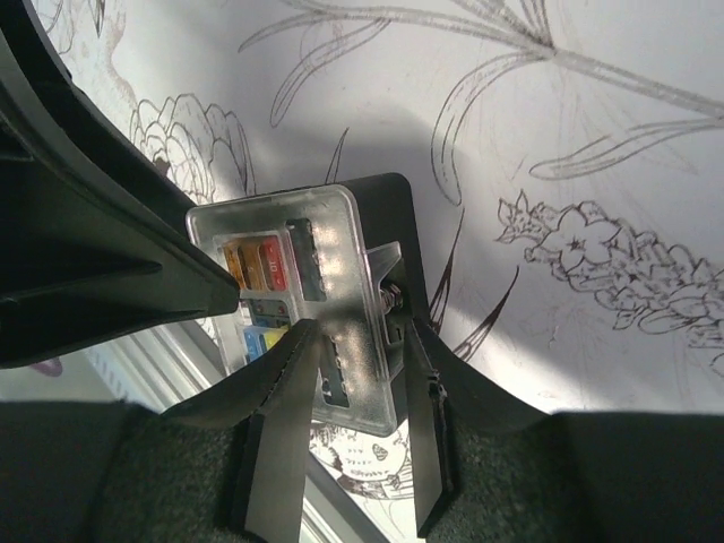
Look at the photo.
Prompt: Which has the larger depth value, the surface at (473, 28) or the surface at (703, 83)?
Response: The surface at (473, 28)

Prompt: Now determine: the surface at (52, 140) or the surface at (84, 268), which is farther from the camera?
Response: The surface at (84, 268)

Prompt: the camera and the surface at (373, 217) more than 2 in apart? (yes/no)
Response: Yes

